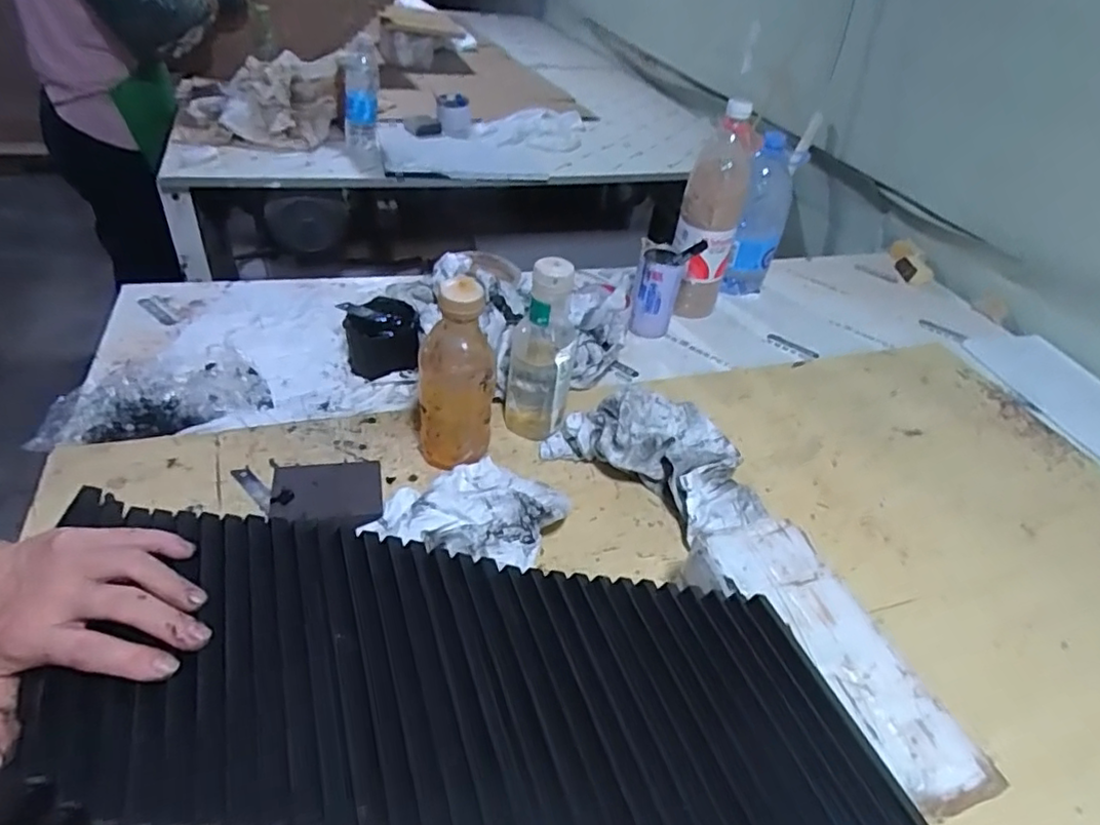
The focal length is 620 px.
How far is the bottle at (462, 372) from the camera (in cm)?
59.6
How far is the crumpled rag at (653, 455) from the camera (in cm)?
65.8
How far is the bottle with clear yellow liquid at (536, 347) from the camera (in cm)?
65.9
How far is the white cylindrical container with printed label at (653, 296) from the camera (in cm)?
90.1
